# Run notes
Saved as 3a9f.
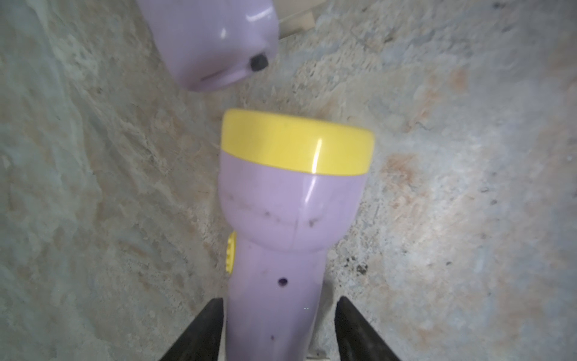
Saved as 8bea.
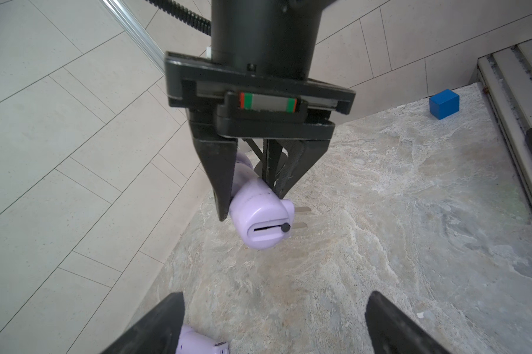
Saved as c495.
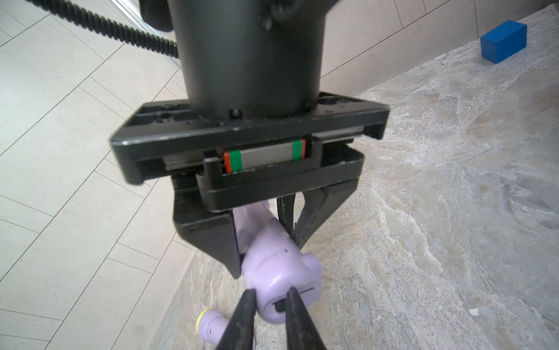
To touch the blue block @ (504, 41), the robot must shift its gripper 30cm to the right, 13cm up and 24cm forward.
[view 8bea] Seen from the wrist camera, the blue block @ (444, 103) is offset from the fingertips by 28cm to the right.
